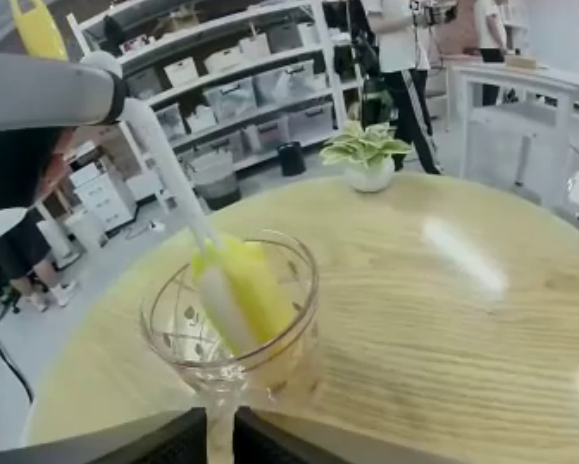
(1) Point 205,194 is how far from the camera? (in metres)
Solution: 2.039 m
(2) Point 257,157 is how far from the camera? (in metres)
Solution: 2.496 m
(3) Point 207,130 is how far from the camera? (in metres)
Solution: 2.203 m
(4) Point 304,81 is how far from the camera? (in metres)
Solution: 2.253 m
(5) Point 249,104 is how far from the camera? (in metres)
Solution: 2.217 m
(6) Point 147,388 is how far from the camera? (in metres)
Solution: 0.163 m
